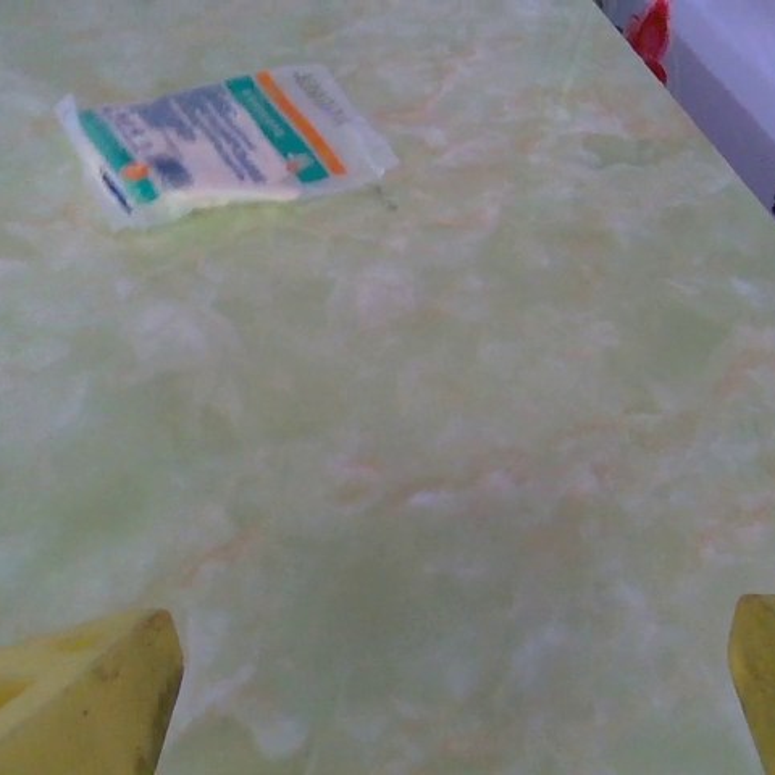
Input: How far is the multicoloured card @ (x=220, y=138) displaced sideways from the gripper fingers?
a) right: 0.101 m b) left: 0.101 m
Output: b
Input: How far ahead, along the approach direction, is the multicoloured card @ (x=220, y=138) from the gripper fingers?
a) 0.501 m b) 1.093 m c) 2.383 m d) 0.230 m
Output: d
